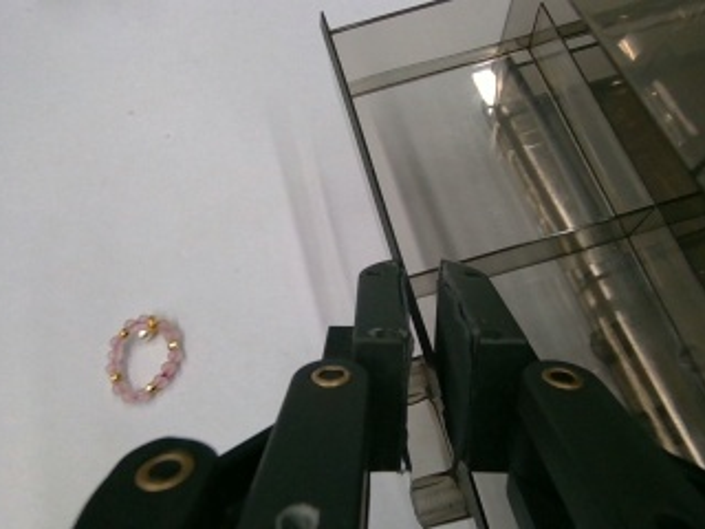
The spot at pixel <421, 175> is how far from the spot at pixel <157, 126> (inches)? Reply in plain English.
roughly 4.5 inches
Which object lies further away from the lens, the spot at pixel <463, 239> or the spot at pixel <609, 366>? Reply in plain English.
The spot at pixel <463, 239> is more distant.
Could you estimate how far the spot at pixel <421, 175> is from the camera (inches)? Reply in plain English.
About 7.4 inches from the camera.
